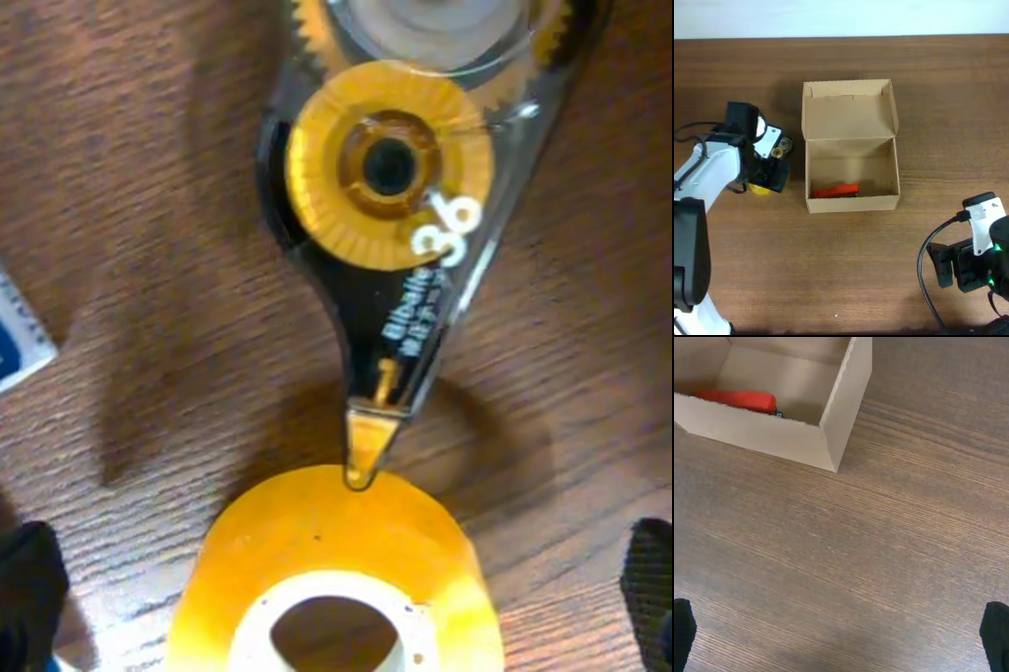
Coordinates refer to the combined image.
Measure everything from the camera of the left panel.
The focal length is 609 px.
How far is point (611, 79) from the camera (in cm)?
9.6
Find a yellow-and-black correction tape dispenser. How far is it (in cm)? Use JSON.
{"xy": [398, 187], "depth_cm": 8.6}
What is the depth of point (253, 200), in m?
0.10
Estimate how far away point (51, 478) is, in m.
0.11
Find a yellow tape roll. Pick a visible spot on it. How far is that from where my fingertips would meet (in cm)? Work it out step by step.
Where the fingertips would meet: at (345, 552), depth ≈ 9.5 cm
Yellow tape roll: at (333, 561), depth ≈ 9.1 cm
Ahead = object depth - fingertip depth = 9.1 - 9.5 = -0.4 cm
Right of the fingertips ≈ -0.2 cm
Down from the fingertips ≈ 0.0 cm
Total distance = √(ahead² + right² + down²) = √((-0.4)² + (-0.2)² + 0.0²) = 0.4 cm
